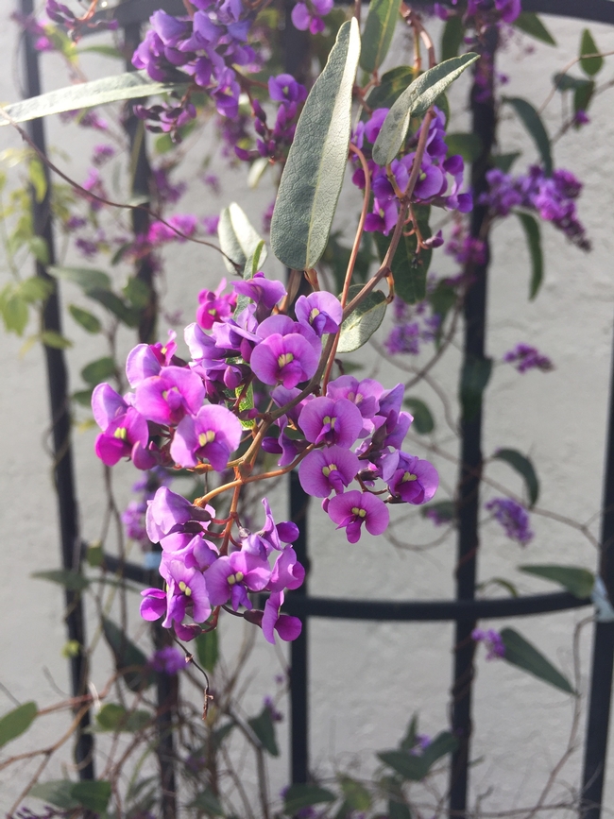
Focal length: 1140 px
the green leaf seen at [316, 160] size along longest axis: 2.5 in.
estimated width of the green leaf seen at [316, 160]: 0.6 in.
camera depth of the green leaf seen at [316, 160]: 10.9 in.
the purple flower seen at [206, 437] width estimate: 0.6 in.
depth reading for the purple flower seen at [206, 437]: 9.6 in.
